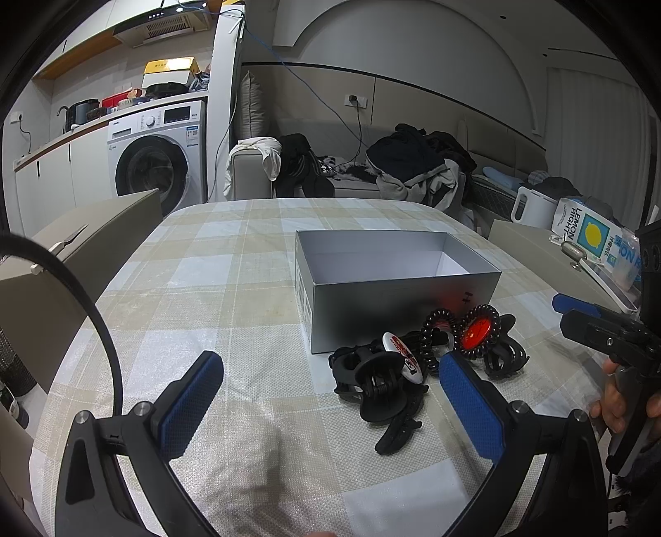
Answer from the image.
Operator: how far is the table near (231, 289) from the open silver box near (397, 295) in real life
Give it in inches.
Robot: 6.7in.
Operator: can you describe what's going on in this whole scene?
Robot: it's a room seen from a gripper's camera, with a checked cloth over a table that has an open silver-grey box and a pile of black hair clips and hair ties on it. behind it there's a sofa heaped with clothes, and a white front-loading washing machine under a counter on the left. another black gripper with blue pads is held by a hand on the right.
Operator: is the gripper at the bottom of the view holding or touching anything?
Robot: no, its jaws are open and it doesn't seem to be holding anything.
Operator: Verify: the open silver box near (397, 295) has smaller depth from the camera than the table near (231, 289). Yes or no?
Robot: Yes.
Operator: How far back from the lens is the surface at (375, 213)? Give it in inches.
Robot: 21.0in.
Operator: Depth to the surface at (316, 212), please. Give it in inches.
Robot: 20.0in.
